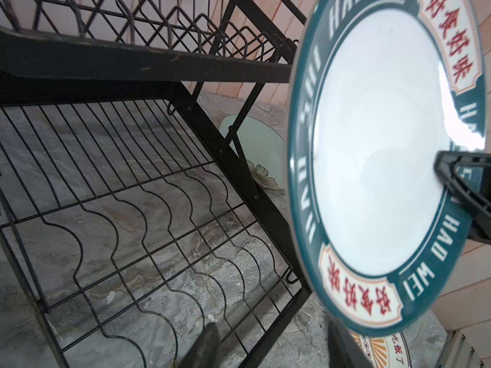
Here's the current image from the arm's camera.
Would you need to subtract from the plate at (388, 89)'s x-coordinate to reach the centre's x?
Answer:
Yes
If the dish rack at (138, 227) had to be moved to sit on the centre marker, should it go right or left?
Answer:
Right
